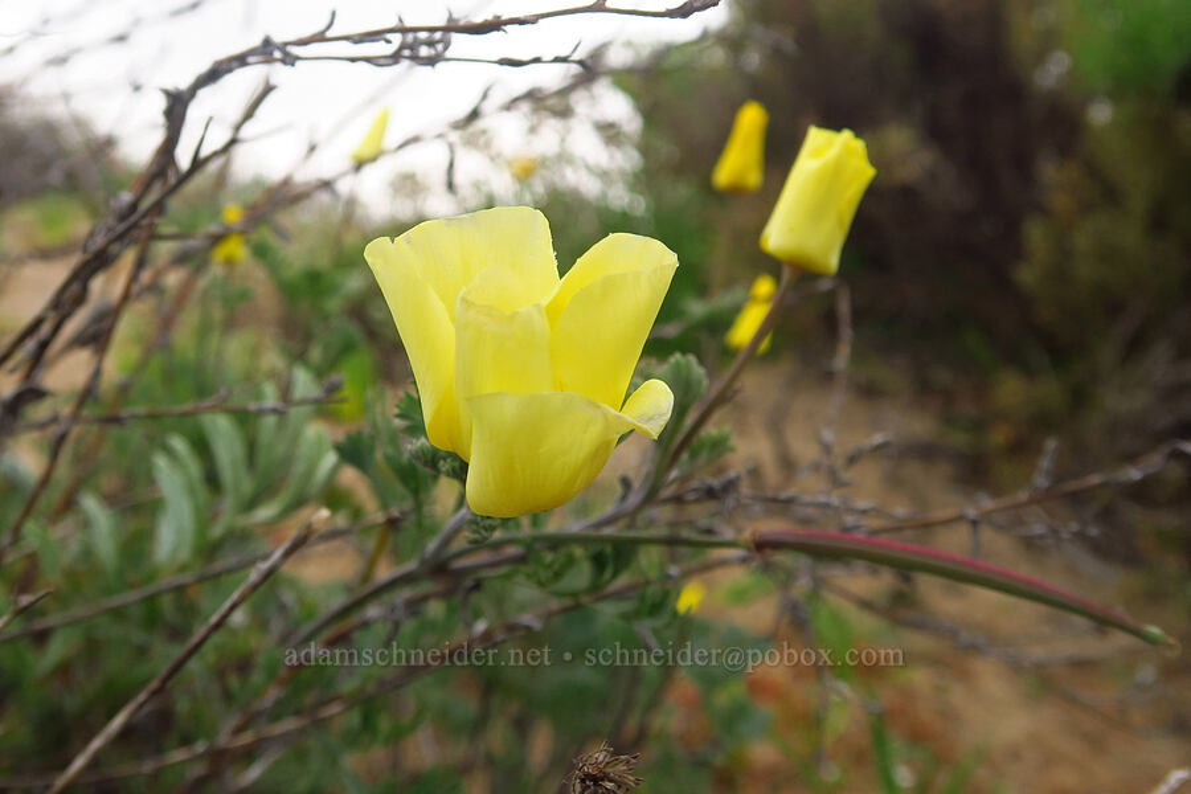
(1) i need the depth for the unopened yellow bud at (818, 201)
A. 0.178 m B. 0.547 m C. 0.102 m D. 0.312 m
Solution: A
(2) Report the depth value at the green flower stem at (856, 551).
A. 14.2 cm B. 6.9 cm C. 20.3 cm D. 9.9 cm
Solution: A
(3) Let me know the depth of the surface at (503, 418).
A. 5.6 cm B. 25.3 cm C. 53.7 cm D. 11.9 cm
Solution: D
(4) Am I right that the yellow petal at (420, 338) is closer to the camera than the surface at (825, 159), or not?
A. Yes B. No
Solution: A
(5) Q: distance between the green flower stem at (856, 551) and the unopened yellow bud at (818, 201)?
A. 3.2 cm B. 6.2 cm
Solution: B
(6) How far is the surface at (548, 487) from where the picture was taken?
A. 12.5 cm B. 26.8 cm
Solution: A
